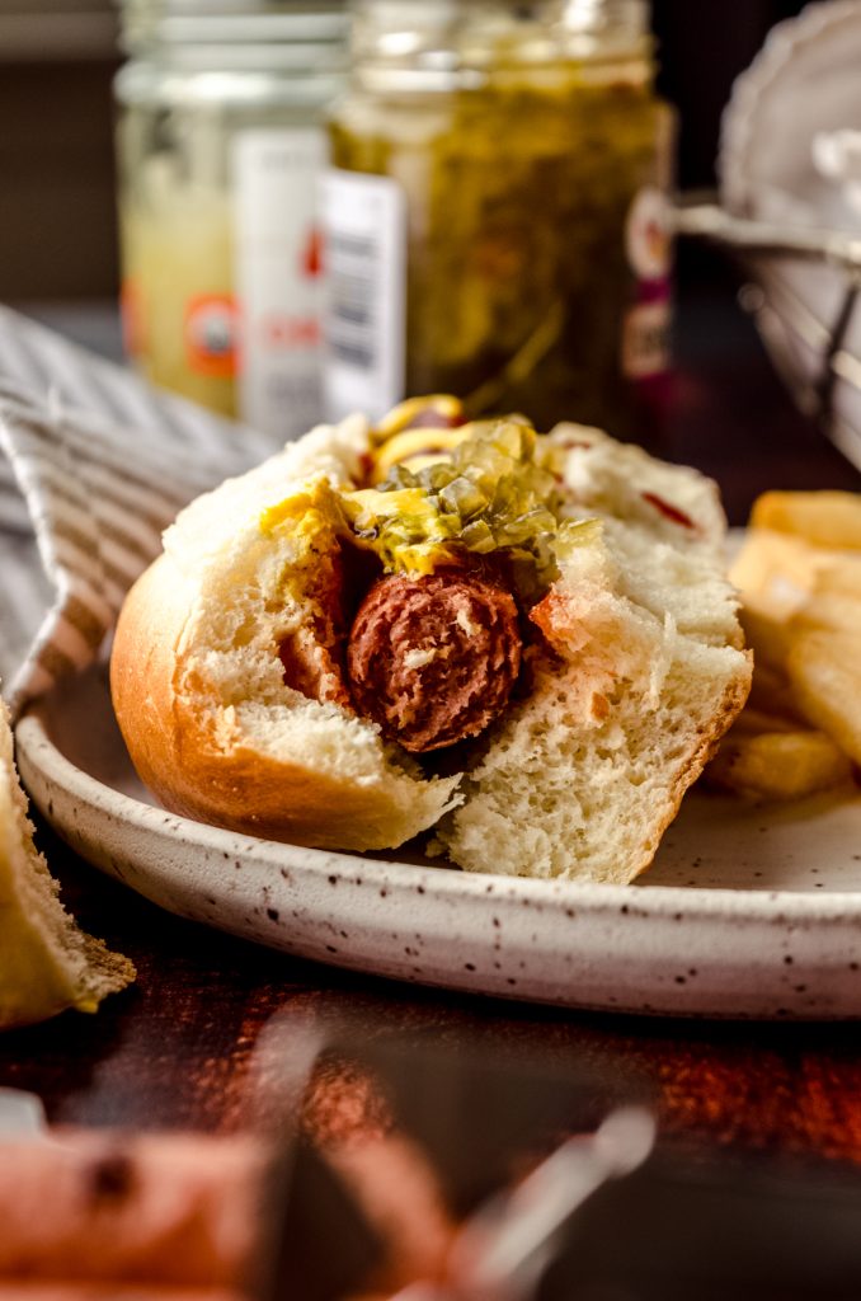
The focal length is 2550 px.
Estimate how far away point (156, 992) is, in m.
0.346
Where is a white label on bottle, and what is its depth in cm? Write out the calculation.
Position in the image: (277, 278)
Edges: (277, 130), (280, 437)
Span in pixels = √((280 - 277)² + (437 - 130)²) = 307 px
Physical span ≈ 7.5 cm
Depth = focal length × physical span / span in pixels = 2550 × 7.5 / 307 = 62.3 cm
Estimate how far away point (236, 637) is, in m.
0.355
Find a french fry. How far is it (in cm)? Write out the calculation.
Position in the image: (775, 572)
Edges: (737, 555), (813, 588)
Span in pixels = √((813 - 737)² + (588 - 555)²) = 83 px
Physical span ≈ 1.4 cm
Depth = focal length × physical span / span in pixels = 2550 × 1.4 / 83 = 43.0 cm
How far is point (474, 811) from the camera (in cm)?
35.8
